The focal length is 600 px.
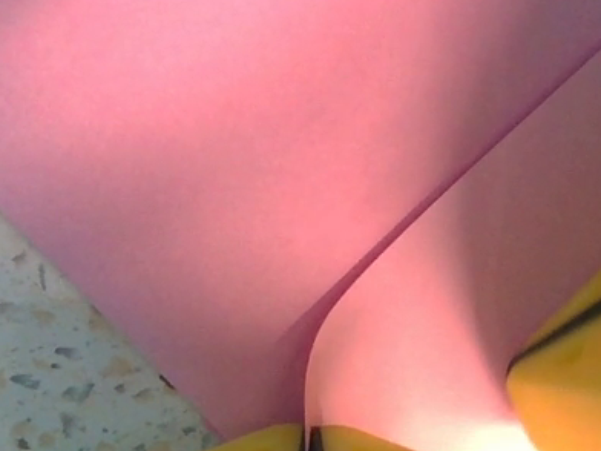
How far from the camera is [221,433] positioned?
9.1cm

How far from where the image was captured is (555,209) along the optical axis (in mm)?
95

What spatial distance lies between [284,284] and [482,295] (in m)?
0.03

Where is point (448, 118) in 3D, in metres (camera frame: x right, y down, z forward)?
(0.022, -0.016, 0.090)

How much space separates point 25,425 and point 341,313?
0.161ft

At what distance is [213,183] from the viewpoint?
0.09m

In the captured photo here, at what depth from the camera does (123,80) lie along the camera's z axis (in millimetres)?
82

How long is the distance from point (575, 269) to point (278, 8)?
62mm

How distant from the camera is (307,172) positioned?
88 millimetres

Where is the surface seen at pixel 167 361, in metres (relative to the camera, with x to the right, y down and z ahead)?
(-0.020, 0.020, 0.088)

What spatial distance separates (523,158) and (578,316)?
0.03 metres

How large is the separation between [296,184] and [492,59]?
35 millimetres

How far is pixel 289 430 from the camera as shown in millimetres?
84

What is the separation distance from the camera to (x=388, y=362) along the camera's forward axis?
9.3 centimetres

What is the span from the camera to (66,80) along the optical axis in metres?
0.08

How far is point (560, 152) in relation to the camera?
9.3 centimetres

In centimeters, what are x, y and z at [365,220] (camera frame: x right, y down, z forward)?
(1.0, -0.1, 9.0)
